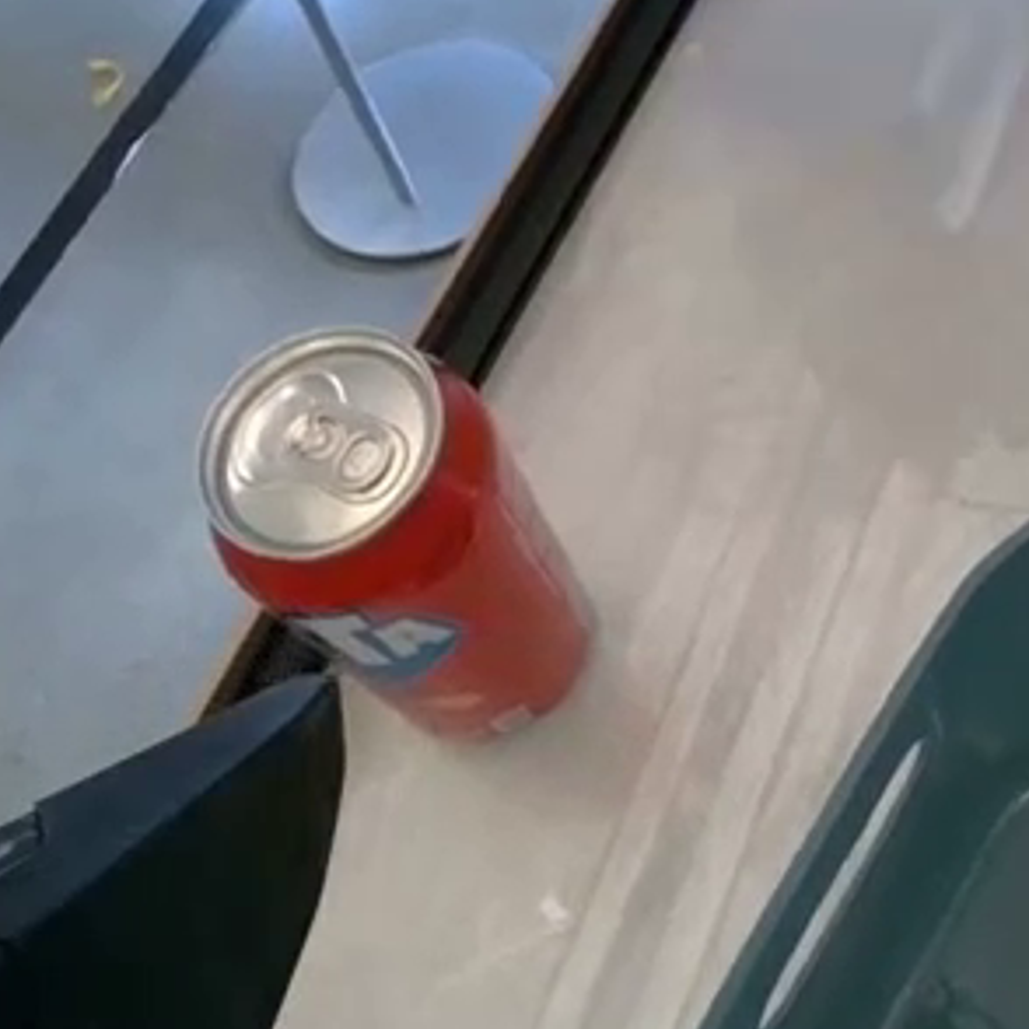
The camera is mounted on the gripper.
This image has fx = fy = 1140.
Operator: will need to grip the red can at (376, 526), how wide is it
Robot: Best guess: 6.1 centimeters.
